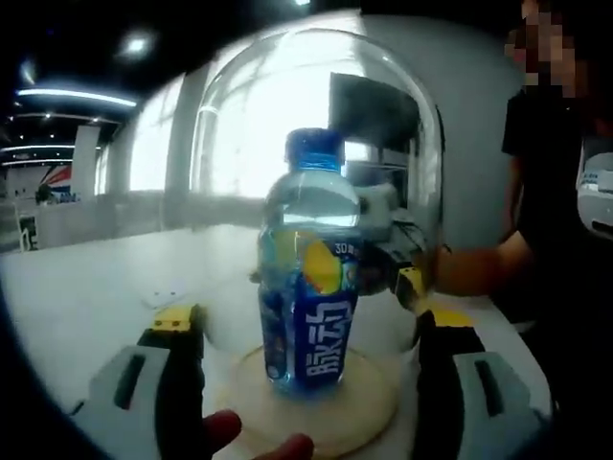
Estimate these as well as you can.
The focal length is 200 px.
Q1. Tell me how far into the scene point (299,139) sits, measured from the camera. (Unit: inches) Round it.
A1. 4in

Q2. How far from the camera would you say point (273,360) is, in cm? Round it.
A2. 12cm

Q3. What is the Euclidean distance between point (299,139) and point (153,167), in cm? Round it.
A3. 341cm

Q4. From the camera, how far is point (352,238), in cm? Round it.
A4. 11cm

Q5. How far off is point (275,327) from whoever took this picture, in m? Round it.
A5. 0.12m

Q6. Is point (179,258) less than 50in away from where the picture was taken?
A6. Yes

